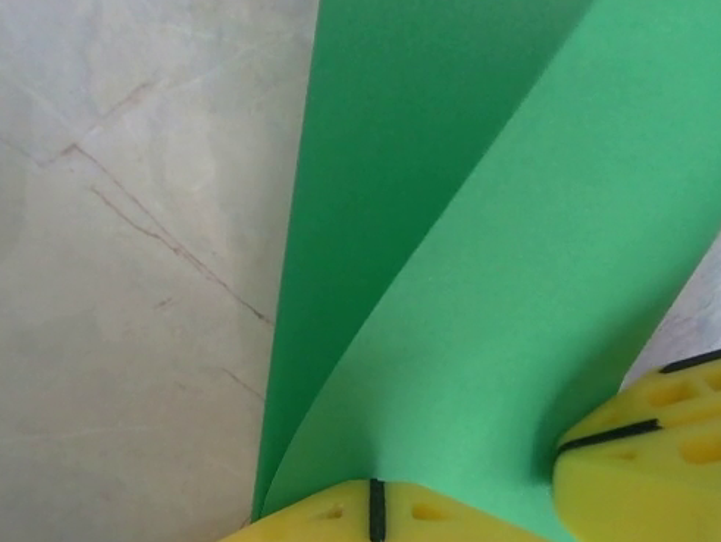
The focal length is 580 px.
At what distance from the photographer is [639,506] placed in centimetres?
9.9

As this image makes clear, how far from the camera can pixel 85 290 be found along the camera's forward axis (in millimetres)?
63

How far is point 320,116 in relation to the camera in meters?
0.078

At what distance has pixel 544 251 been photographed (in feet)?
0.349

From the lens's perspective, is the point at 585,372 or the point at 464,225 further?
the point at 585,372

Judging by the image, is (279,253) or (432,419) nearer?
(279,253)

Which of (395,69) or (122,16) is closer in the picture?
(122,16)

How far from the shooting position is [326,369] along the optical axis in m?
0.083

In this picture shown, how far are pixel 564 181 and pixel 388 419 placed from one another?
0.054 meters

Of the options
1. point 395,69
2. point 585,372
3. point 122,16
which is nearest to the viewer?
point 122,16

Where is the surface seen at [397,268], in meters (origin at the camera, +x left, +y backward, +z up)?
(-0.006, -0.089, 0.000)

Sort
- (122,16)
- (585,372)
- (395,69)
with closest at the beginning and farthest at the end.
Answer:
(122,16) < (395,69) < (585,372)

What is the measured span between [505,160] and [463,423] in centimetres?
4.7

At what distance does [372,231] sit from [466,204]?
0.061 ft

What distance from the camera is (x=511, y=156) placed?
98 millimetres

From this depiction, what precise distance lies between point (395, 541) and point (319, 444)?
0.020 meters

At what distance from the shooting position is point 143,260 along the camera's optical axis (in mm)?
66

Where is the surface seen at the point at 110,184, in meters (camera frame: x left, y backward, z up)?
(0.027, -0.063, 0.009)

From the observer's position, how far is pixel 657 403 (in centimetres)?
12.6

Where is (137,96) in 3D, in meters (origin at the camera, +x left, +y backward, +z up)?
(0.024, -0.064, 0.019)

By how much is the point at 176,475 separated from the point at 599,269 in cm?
9.2

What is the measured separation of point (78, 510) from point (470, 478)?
70mm

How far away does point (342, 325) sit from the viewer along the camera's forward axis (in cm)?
8.4
